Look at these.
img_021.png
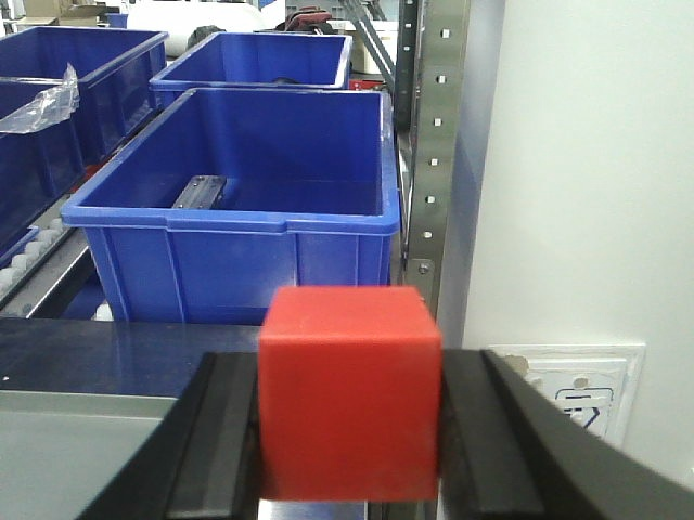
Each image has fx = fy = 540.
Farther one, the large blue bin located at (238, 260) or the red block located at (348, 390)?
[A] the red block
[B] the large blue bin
[B]
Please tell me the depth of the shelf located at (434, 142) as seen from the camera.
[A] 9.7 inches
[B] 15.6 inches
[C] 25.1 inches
[C]
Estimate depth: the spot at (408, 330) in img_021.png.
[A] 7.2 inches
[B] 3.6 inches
[B]
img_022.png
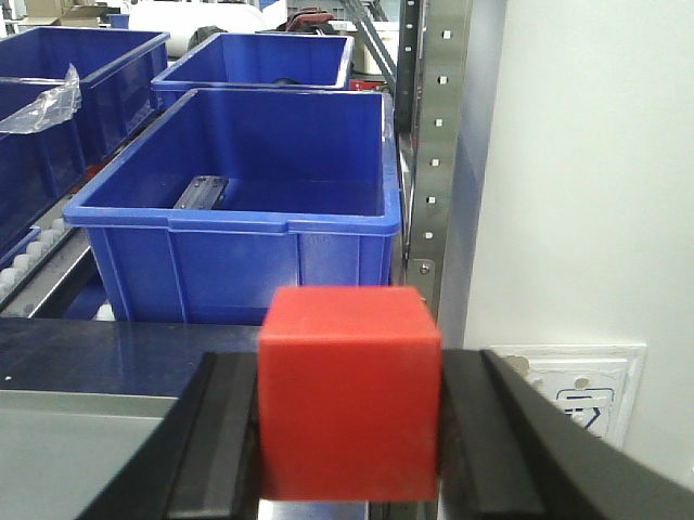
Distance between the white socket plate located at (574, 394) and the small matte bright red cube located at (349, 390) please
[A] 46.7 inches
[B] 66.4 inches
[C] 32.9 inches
[C]
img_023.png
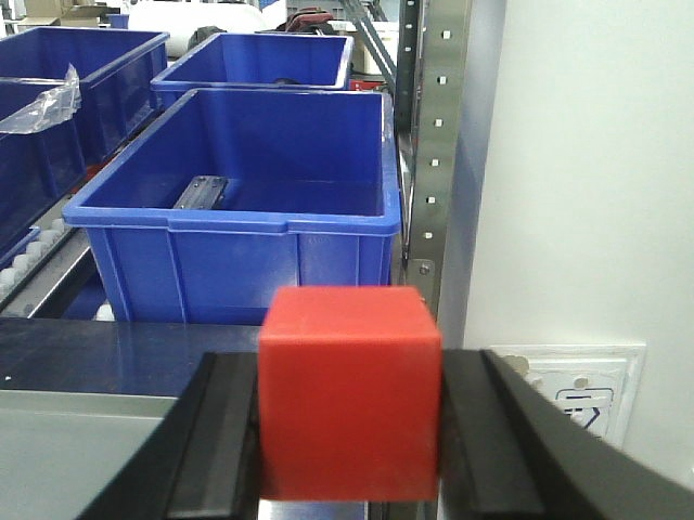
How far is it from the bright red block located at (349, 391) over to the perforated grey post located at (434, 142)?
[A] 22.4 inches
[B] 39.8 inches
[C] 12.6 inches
[A]
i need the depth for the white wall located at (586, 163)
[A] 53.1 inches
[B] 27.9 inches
[B]
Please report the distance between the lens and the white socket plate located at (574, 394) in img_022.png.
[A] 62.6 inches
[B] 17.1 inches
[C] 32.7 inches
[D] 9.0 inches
[C]
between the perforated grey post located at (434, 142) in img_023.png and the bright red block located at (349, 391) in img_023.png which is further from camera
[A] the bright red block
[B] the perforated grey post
[B]
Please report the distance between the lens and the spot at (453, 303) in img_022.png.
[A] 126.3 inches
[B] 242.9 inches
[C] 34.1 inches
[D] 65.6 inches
[C]
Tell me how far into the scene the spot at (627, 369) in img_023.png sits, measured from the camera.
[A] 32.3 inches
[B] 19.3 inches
[A]
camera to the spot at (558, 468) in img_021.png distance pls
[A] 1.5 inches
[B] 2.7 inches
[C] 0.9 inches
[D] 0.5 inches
[B]
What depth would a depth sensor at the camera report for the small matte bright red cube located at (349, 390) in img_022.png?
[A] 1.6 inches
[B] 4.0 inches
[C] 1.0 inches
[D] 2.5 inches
[B]
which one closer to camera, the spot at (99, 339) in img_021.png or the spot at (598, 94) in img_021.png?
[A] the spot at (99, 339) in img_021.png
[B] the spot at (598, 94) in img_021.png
[A]
